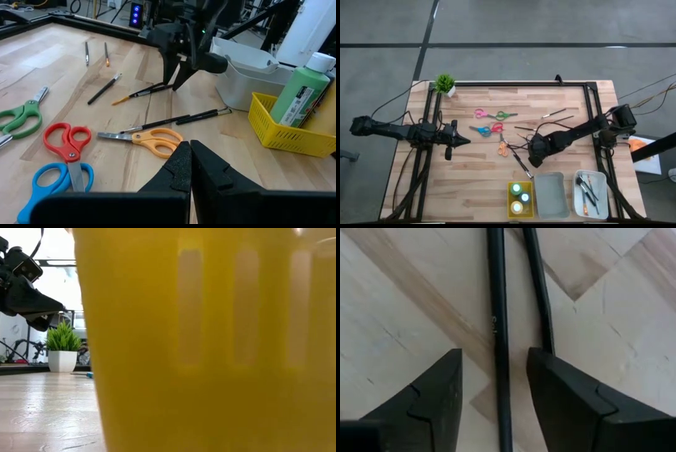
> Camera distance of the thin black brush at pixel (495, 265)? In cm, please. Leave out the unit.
9.7
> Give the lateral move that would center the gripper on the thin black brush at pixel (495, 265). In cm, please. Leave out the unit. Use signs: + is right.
-0.4
